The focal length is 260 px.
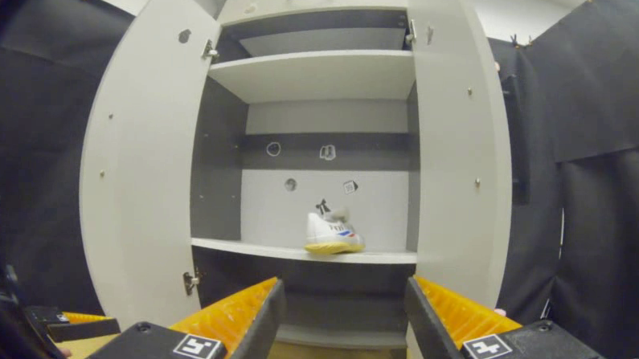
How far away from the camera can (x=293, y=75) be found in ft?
1.945

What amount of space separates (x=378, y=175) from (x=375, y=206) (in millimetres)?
95

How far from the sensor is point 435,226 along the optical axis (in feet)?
1.012

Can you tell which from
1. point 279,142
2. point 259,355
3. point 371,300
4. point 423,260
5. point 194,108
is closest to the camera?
point 259,355

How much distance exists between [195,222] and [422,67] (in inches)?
22.82

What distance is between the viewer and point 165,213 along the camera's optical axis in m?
0.425

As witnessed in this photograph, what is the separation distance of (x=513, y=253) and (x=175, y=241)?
1.134 metres

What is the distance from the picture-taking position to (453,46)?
8.92 inches

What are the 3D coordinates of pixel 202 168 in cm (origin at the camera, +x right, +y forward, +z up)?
(-27.5, 56.1, 3.0)

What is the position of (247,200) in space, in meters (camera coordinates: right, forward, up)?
(-0.219, 0.762, -0.071)

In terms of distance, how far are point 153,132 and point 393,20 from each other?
2.063 ft

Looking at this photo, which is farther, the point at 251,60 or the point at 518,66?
the point at 518,66

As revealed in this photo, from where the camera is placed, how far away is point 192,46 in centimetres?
45.6

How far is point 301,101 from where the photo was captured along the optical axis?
762mm

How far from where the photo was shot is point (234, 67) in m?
0.542

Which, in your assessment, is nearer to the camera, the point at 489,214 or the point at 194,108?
the point at 489,214

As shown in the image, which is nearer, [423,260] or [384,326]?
[423,260]

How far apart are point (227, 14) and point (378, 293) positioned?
0.990 meters

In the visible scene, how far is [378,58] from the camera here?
49.0 cm

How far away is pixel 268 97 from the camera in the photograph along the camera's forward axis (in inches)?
29.25

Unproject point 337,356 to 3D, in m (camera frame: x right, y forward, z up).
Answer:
(0.032, 0.471, -0.477)

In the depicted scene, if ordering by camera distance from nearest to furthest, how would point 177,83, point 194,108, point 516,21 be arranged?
point 177,83 < point 194,108 < point 516,21

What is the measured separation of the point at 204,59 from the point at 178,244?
0.477 meters
